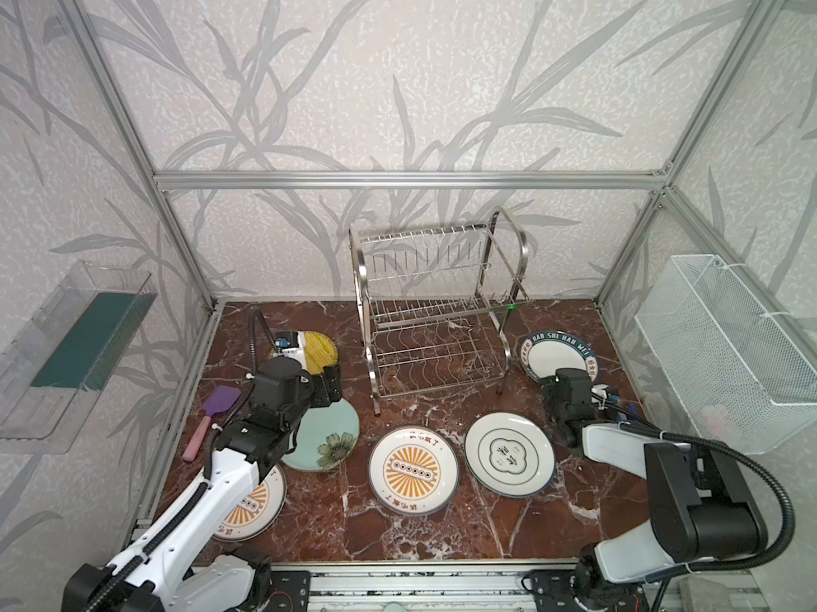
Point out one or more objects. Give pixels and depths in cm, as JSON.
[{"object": "white plate black quatrefoil", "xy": [510, 455], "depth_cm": 92.8}, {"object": "stainless steel dish rack", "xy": [433, 315], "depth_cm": 76.2}]
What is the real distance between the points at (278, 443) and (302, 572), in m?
0.346
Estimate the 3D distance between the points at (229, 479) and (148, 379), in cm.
60.5
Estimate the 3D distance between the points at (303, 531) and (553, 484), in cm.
53.3
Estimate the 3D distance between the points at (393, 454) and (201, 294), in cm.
76.3
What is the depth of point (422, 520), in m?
0.841
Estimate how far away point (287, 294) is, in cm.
127.9
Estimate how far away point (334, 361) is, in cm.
107.2
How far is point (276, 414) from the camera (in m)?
0.600
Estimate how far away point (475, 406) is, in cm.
101.3
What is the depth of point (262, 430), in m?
0.586
